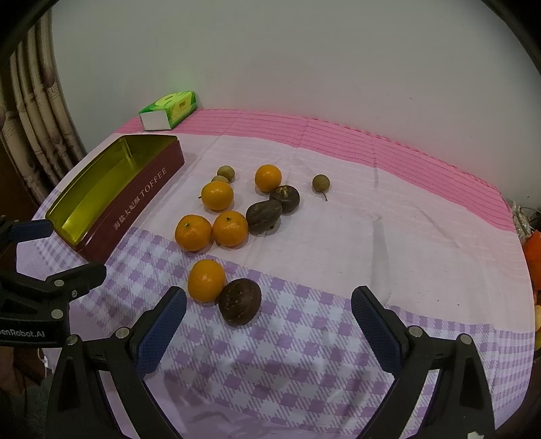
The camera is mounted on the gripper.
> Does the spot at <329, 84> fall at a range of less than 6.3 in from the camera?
No.
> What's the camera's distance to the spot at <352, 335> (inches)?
About 6.5 in.
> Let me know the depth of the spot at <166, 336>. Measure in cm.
About 7.9 cm.
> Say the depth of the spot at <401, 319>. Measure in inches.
About 6.7 in.
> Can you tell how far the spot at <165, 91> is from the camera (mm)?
About 455 mm.
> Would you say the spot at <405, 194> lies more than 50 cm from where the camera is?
No.
